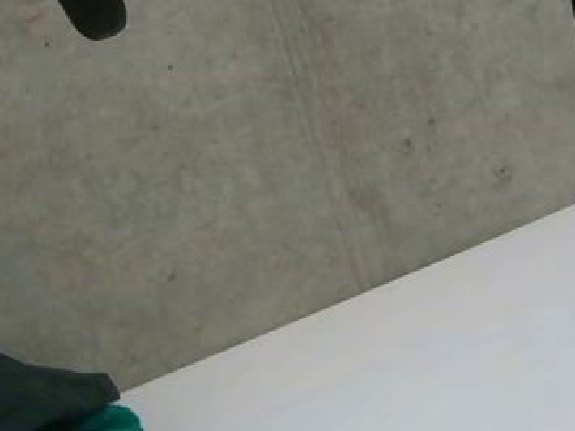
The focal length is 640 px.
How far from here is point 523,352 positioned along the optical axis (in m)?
0.517

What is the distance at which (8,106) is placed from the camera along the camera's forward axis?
25.71 inches

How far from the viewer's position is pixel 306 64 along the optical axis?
71.0cm

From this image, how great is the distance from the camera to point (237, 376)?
664 millimetres

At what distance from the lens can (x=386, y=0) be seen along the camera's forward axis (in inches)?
28.23

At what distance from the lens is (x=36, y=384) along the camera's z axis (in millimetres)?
462

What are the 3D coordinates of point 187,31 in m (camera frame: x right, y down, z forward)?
(-0.107, -0.198, 0.677)

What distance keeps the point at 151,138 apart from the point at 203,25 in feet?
0.440

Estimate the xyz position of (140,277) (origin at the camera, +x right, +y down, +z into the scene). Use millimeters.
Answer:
(-158, 66, 711)

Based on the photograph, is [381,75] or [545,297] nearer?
[545,297]

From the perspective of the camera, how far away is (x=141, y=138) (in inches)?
27.00

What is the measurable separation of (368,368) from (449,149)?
0.310 m

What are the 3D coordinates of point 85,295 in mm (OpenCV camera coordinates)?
(-213, 83, 702)

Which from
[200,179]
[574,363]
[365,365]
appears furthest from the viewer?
[200,179]

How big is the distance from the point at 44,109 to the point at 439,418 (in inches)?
18.90

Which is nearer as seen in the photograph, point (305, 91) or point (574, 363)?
point (574, 363)

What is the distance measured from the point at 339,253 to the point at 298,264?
50 mm

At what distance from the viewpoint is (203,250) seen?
0.721m

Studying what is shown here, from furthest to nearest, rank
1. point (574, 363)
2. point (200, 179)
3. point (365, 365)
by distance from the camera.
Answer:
point (200, 179) > point (365, 365) > point (574, 363)

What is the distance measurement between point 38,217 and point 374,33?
418mm

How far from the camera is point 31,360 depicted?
701mm

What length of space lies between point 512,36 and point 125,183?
49.4 centimetres

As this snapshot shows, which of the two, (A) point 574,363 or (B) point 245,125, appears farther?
(B) point 245,125
